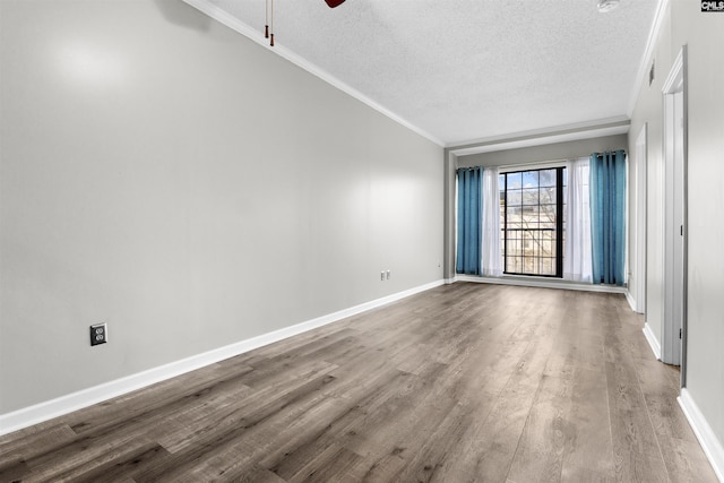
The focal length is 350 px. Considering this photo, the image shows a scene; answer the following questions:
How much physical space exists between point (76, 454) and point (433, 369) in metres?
2.07

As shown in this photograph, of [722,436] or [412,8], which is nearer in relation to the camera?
[722,436]

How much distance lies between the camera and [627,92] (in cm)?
429

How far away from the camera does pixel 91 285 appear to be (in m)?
2.06

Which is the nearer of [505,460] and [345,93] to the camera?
[505,460]

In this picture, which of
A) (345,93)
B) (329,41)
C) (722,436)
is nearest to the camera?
(722,436)

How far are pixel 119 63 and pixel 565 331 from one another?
4.31 meters

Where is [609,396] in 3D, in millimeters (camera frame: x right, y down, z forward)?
(1501, 941, 2119)

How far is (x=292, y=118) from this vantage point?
3.37m

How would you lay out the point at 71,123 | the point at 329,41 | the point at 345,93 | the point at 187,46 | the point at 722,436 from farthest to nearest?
the point at 345,93
the point at 329,41
the point at 187,46
the point at 71,123
the point at 722,436

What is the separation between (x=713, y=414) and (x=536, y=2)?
2.80 metres

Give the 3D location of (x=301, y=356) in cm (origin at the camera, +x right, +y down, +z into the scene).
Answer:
(-49, 94, 283)

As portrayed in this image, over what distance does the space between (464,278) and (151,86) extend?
245 inches

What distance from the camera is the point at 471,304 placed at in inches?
190

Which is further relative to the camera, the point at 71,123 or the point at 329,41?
the point at 329,41

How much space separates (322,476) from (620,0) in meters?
3.67

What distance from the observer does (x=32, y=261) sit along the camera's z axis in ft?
6.06

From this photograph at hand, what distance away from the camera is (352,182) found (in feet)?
13.8

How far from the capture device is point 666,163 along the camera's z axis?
2568mm

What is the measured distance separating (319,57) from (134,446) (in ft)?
11.1

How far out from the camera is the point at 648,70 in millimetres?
3363

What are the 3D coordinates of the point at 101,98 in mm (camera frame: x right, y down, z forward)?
(-1567, -857, 2098)

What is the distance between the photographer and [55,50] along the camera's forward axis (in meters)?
1.92
